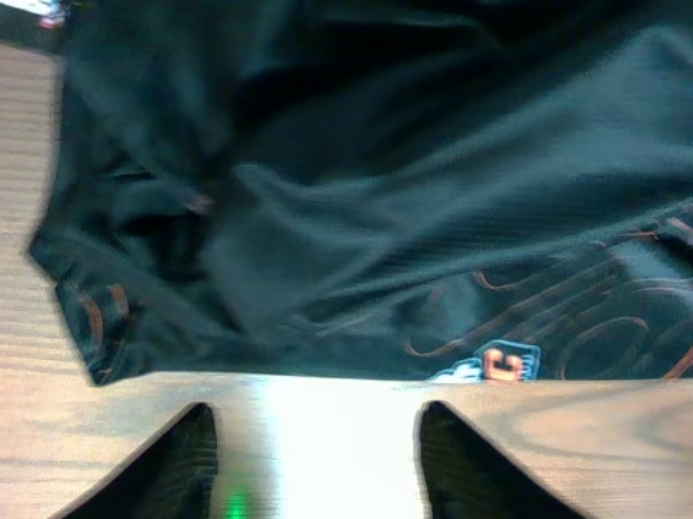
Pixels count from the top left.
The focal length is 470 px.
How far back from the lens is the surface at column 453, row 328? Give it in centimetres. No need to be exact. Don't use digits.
Twenty-two centimetres
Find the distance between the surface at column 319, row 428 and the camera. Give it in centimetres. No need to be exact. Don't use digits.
Twenty-six centimetres
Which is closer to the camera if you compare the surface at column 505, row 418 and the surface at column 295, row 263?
The surface at column 295, row 263
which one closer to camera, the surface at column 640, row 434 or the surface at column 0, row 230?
The surface at column 0, row 230
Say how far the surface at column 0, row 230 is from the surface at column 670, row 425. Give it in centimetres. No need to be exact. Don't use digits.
Thirty-seven centimetres
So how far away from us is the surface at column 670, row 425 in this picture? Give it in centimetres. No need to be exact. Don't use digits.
Thirty centimetres
